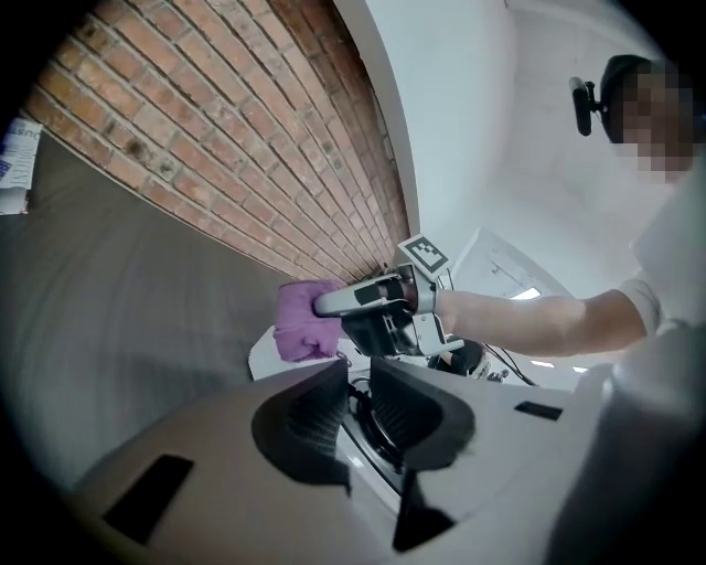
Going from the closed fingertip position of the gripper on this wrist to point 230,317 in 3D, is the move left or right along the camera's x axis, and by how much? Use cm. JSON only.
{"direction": "left", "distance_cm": 23.6}

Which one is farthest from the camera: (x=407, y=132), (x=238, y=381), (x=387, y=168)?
(x=387, y=168)

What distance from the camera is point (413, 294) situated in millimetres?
188

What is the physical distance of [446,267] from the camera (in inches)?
8.04

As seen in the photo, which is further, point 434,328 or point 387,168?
point 387,168

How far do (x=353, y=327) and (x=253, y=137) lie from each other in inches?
19.92

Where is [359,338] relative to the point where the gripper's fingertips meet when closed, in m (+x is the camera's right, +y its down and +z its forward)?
(-0.005, 0.023, 0.097)

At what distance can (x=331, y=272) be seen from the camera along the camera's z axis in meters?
0.876

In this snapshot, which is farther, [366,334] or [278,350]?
[366,334]

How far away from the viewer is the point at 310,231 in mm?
629

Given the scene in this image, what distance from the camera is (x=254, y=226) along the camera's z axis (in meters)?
0.467

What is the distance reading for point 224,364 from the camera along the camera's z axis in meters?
0.178

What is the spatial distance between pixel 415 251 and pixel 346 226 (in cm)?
58.9

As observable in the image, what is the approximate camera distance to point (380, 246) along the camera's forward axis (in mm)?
1045

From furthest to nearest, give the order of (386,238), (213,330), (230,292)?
(386,238) → (230,292) → (213,330)

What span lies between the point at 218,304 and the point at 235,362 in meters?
0.122

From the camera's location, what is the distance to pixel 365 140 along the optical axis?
51.5 cm

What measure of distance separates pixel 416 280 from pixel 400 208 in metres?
0.878

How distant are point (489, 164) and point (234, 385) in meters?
2.107

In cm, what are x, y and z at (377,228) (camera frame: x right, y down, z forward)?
(12.1, -27.9, 91.4)

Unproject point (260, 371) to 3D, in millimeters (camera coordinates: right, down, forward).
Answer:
(-129, 126, 191)

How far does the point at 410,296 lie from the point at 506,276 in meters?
3.949

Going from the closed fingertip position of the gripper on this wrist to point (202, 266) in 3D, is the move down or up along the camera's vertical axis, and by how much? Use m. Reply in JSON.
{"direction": "up", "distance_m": 0.079}

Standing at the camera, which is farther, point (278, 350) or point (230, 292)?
point (230, 292)

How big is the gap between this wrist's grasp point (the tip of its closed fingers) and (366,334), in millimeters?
96

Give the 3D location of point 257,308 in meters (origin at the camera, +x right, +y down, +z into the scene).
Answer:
(-0.225, 0.069, 0.345)

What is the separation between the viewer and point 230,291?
0.306 m
